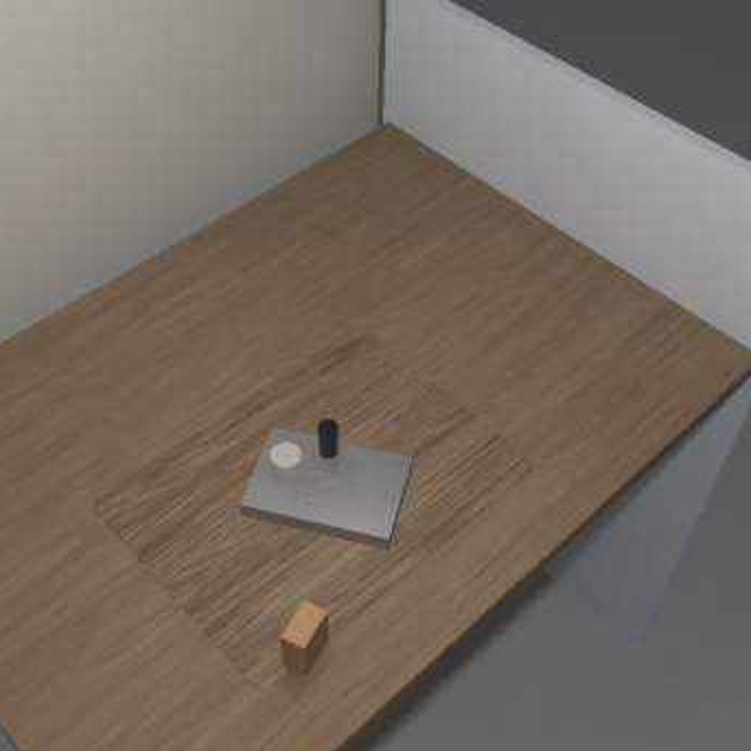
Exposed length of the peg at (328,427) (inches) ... 1.8 inches
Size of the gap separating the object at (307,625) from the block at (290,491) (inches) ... 4.6 inches
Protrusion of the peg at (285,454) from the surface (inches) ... 1.4 inches
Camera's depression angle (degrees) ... 49 deg
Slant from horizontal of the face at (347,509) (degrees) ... 5 deg
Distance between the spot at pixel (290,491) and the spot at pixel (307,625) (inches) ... 7.7 inches
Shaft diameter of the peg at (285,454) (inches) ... 1.4 inches
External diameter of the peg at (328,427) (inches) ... 0.9 inches
